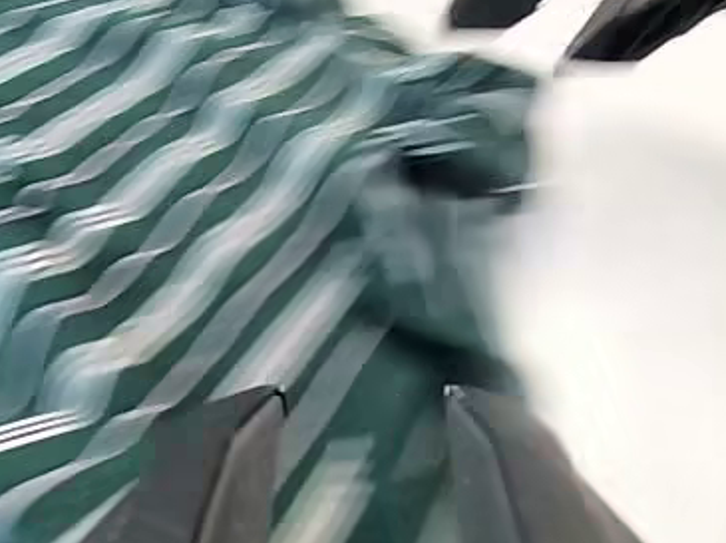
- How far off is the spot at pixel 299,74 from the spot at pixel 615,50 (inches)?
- About 5.8 in
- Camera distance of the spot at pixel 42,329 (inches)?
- About 6.7 in
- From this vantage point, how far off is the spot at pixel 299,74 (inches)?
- About 12.0 in
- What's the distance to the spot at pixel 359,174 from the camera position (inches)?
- About 10.3 in
